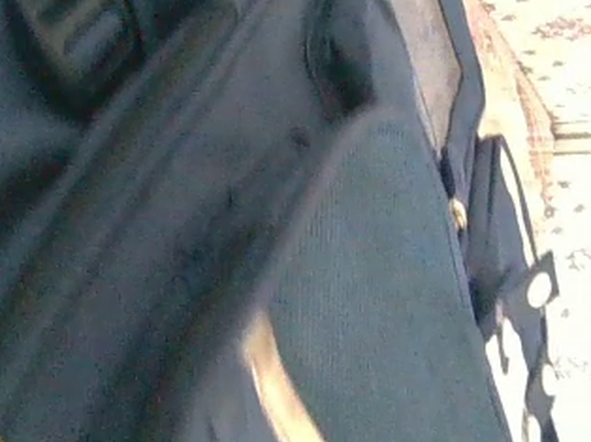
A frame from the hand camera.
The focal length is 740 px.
> Could you estimate how far the point at (61, 155) is from the camera? (Unit: cm) A rough figure will do. Reply in plain English.
The depth at the point at (61, 155) is 17 cm.
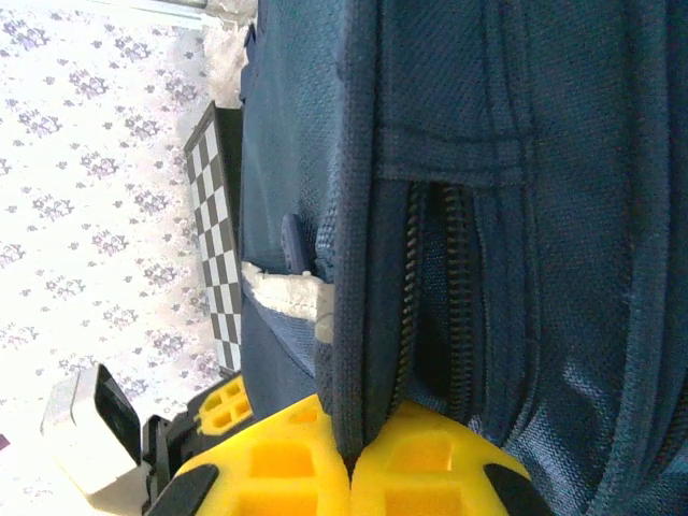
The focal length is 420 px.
> Could you estimate how far the point at (55, 174) is from the camera? (Unit: cm) A rough figure will do. Reply in plain English.
The depth at the point at (55, 174) is 59 cm.
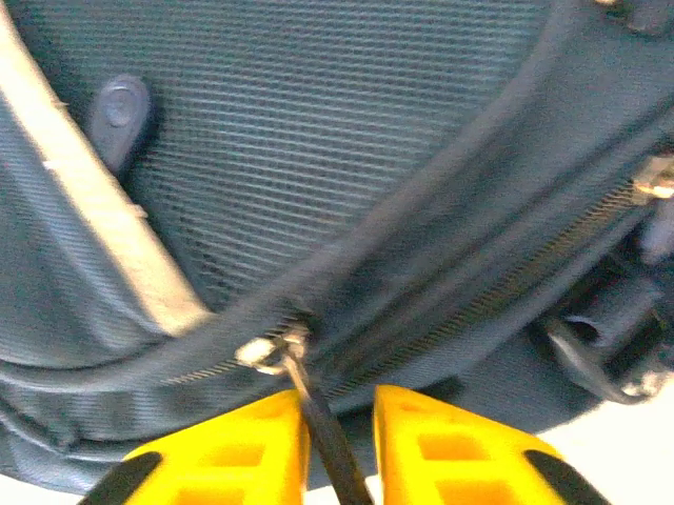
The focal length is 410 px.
> Could you estimate how far the point at (282, 415) is from the camera? (Unit: cm) A rough figure will do. Reply in plain English.
The depth at the point at (282, 415) is 8 cm.
